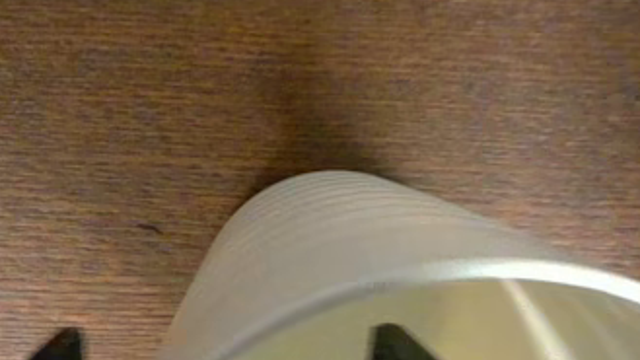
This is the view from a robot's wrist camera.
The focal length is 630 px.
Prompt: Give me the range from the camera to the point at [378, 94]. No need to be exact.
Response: 6 inches

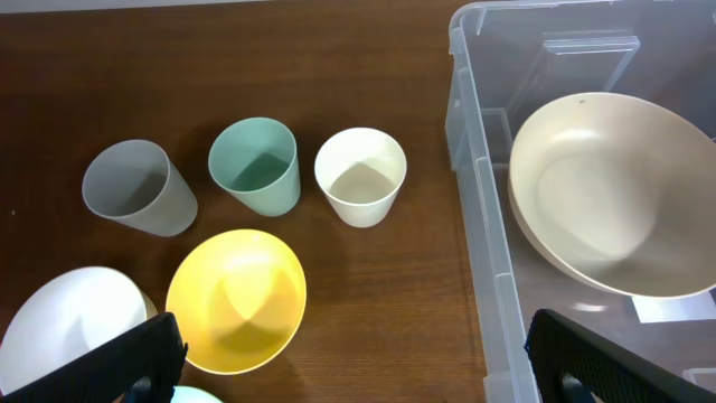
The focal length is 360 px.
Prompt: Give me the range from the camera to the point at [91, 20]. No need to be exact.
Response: 20 inches

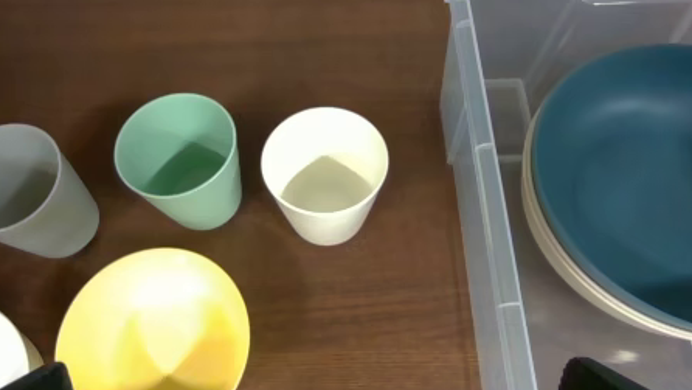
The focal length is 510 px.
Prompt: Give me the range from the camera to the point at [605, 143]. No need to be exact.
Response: 15 inches

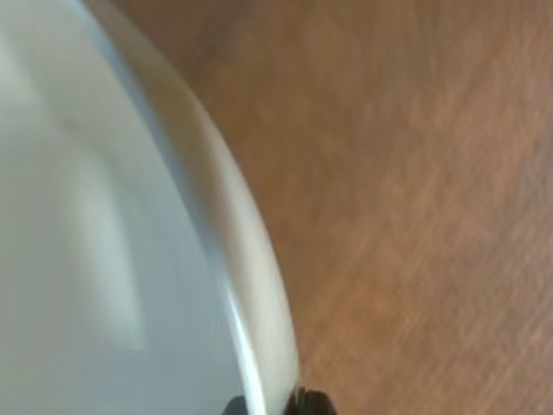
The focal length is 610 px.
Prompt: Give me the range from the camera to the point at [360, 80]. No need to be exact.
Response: 8 inches

